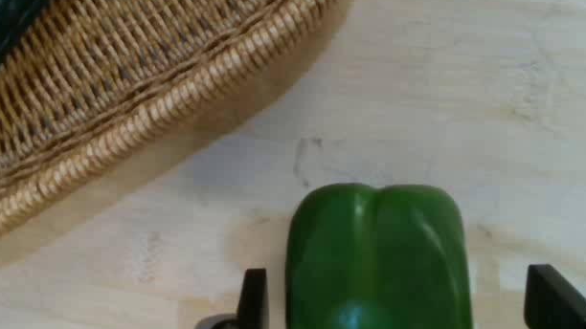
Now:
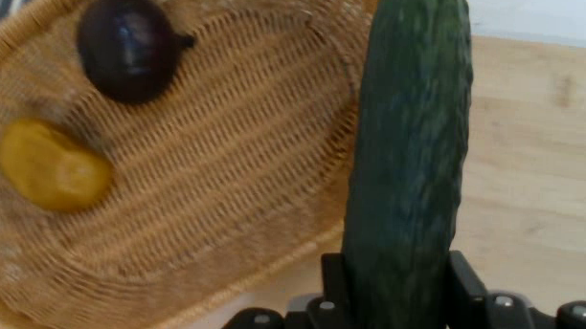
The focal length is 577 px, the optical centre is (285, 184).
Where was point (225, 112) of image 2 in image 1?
out of view
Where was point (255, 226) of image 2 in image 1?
[149, 72]
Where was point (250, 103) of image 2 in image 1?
out of view
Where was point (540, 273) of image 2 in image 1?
out of view
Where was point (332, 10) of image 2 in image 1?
out of view
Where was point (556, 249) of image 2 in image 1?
out of view
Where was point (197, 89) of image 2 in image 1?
out of view
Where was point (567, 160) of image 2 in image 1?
out of view
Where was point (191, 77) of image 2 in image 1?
out of view
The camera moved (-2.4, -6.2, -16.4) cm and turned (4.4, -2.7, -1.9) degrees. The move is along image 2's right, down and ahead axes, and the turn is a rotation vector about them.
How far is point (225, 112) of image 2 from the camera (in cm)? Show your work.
Match in image 1: out of view, so can't triangulate
Estimated depth ≈ 44.9 cm
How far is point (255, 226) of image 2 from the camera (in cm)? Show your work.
Match in image 1: (149, 72)
Lens distortion: small
With the camera's turn undone = (149, 72) rotated by (-4.4, 2.7, 1.9) degrees = (182, 114)
Disparity in y = 114 - 226 = -112 px
Pixels from centre = 114 - 184 = -70 px
Depth = (focal length · move down - pixels from centre · move ahead) / disparity = (577 · (-6.2) - (-70) · (-16.4)) / (-112) = (-3577.4 - 1148) / (-112) = -4725.4 / (-112) = 42.2 cm
